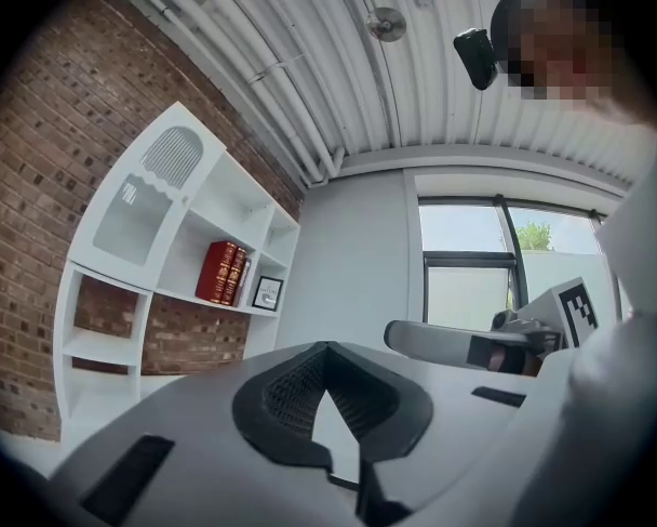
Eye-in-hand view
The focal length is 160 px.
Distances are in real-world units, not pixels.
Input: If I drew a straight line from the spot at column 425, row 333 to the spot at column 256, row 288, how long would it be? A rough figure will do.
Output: 1111 mm
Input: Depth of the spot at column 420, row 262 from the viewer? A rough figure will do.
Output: 1050 mm
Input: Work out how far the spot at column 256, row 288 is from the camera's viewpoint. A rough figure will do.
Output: 1055 mm
